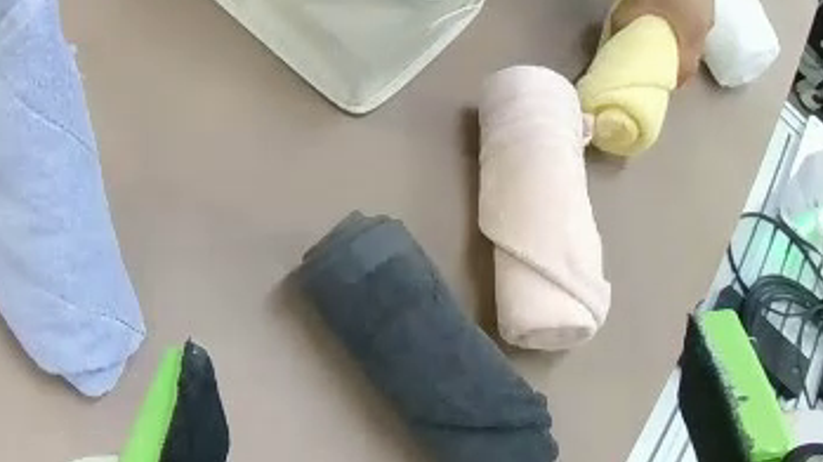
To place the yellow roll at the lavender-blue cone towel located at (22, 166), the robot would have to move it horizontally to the left in the image.
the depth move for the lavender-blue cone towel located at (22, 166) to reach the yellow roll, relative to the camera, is farther
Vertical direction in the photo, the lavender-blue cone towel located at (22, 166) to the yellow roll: up.
